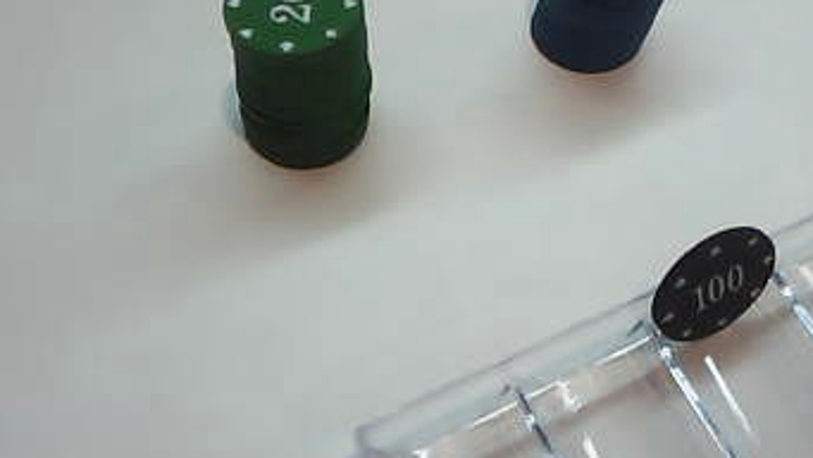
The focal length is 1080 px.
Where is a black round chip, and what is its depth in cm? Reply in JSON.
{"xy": [718, 277], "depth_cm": 28.4}
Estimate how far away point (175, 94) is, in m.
0.346
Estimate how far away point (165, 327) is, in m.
0.296
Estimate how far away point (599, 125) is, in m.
0.345
